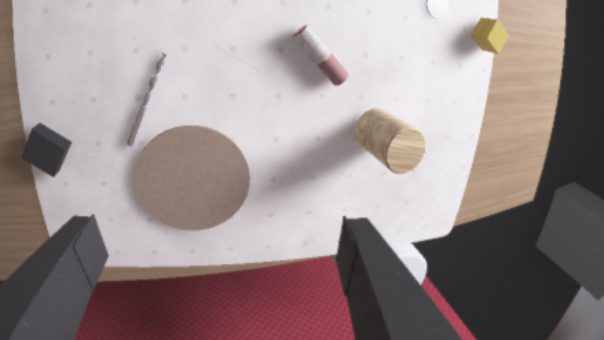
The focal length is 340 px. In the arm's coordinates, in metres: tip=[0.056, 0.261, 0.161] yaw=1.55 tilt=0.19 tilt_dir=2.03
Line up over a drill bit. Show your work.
Drill bit: at (145, 102)
Where the gripper would land: (204, 106)
Error right in the picture ≈ -0.042 m
Error up in the picture ≈ 0.007 m
Picture right, in the arm's axes = (cos(yaw), sin(yaw)) = (cos(1.55), sin(1.55)) = (0.021, 1.000)
Picture up, in the arm's axes = (-sin(yaw), cos(yaw)) = (-1.000, 0.021)
Move = error right × picture right + error up × picture up = -0.042 × (0.021, 1.000) + 0.007 × (-1.000, 0.021) = (-0.008, -0.042) m
Goal = tip + move = (0.056, 0.261) + (-0.008, -0.042) = (0.048, 0.219) m
Distance to move = √((-0.008)² + (-0.042)²) = 0.043 m
Already lined up (within 0.02 m)? 0.043 ≥ 0.02, so no
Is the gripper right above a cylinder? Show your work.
Cylinder: at (391, 141)
Where the gripper would land: (204, 106)
Error right in the picture ≈ 0.125 m
Error up in the picture ≈ -0.017 m
Picture right, in the arm's axes = (cos(yaw), sin(yaw)) = (cos(1.55), sin(1.55)) = (0.021, 1.000)
Picture up, in the arm's axes = (-sin(yaw), cos(yaw)) = (-1.000, 0.021)
Move = error right × picture right + error up × picture up = 0.125 × (0.021, 1.000) + (-0.017) × (-1.000, 0.021) = (0.020, 0.125) m
Goal = tip + move = (0.056, 0.261) + (0.020, 0.125) = (0.076, 0.386) m
Distance to move = √(0.020² + 0.125²) = 0.127 m
Lined up (within 0.02 m)? 0.127 ≥ 0.02, so no
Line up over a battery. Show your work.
Battery: at (321, 55)
Where the gripper would land: (204, 106)
Error right in the picture ≈ 0.085 m
Error up in the picture ≈ 0.037 m
Picture right, in the arm's axes = (cos(yaw), sin(yaw)) = (cos(1.55), sin(1.55)) = (0.021, 1.000)
Picture up, in the arm's axes = (-sin(yaw), cos(yaw)) = (-1.000, 0.021)
Move = error right × picture right + error up × picture up = 0.085 × (0.021, 1.000) + 0.037 × (-1.000, 0.021) = (-0.035, 0.086) m
Goal = tip + move = (0.056, 0.261) + (-0.035, 0.086) = (0.021, 0.347) m
Distance to move = √((-0.035)² + 0.086²) = 0.093 m
Already lined up (within 0.02 m)? 0.093 ≥ 0.02, so no
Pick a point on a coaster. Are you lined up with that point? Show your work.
Coaster: at (191, 178)
Where the gripper would land: (204, 106)
Error right in the picture ≈ -0.014 m
Error up in the picture ≈ -0.055 m
Picture right, in the arm's axes = (cos(yaw), sin(yaw)) = (cos(1.55), sin(1.55)) = (0.021, 1.000)
Picture up, in the arm's axes = (-sin(yaw), cos(yaw)) = (-1.000, 0.021)
Move = error right × picture right + error up × picture up = -0.014 × (0.021, 1.000) + (-0.055) × (-1.000, 0.021) = (0.055, -0.015) m
Goal = tip + move = (0.056, 0.261) + (0.055, -0.015) = (0.111, 0.246) m
Distance to move = √(0.055² + (-0.015)²) = 0.057 m
Lined up (within 0.02 m)? 0.057 ≥ 0.02, so no
